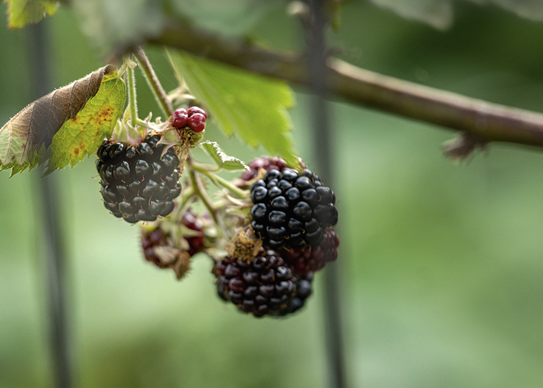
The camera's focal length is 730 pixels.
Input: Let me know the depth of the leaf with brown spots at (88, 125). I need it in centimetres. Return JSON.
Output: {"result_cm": 15.1}
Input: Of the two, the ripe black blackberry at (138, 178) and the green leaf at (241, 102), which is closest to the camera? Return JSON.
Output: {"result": "ripe black blackberry"}
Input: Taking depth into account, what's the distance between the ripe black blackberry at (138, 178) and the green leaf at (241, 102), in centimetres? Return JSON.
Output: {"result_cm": 5.2}
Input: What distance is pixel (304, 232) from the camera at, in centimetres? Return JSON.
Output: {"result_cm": 16.0}
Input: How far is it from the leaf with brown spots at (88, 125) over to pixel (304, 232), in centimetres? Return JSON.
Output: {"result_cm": 5.1}
